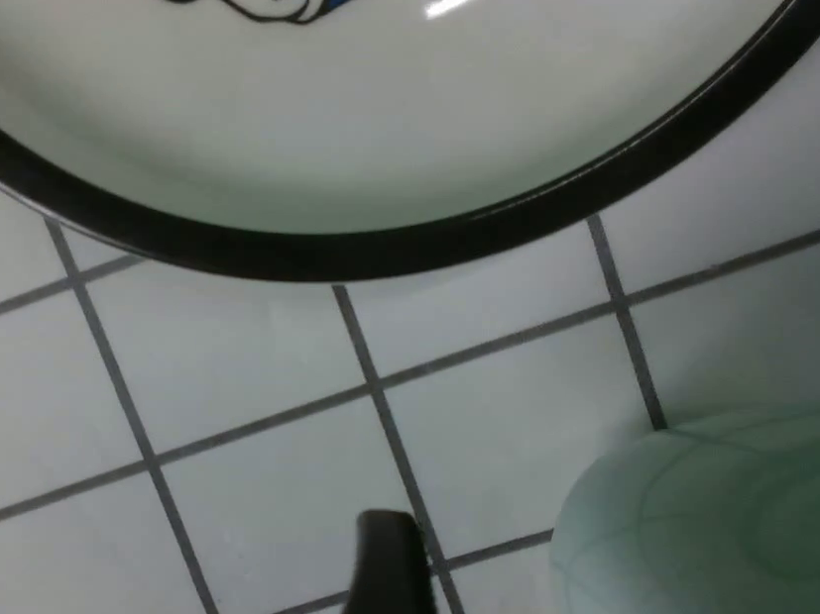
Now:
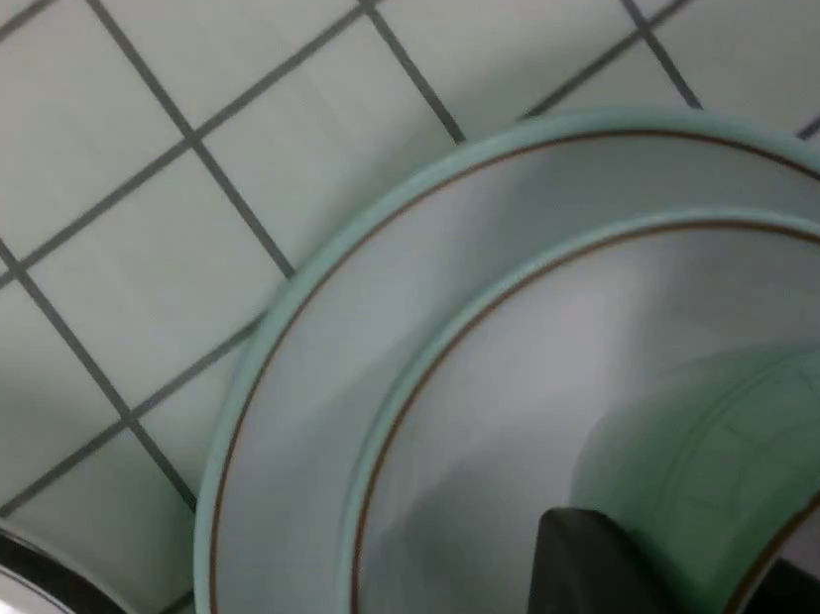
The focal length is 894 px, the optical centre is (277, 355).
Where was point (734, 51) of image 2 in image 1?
out of view
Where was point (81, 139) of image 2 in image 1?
out of view
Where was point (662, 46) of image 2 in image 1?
out of view
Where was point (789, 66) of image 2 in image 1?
out of view
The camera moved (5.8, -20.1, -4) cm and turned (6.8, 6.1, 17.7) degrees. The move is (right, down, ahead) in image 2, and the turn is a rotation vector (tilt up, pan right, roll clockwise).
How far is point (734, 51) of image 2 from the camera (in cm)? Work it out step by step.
In image 1: out of view, so can't triangulate
Depth ≈ 20.2 cm
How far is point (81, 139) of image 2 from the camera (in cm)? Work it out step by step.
In image 1: out of view, so can't triangulate
Depth ≈ 18.9 cm
